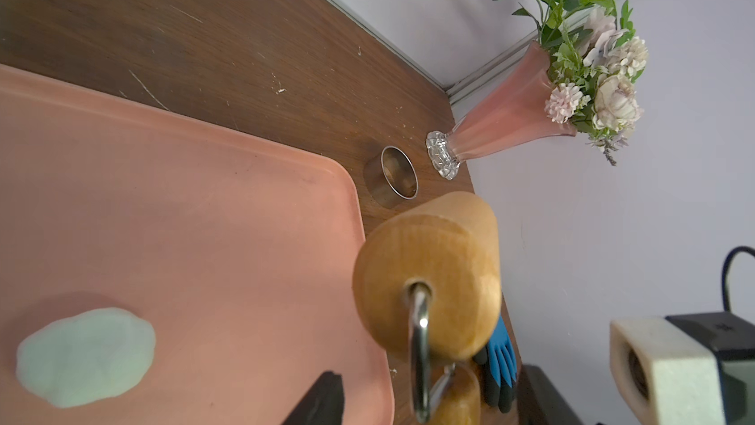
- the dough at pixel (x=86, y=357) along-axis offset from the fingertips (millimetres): 39
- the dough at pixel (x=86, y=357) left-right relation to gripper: left
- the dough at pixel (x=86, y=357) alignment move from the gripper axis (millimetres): left by 168 and down by 49
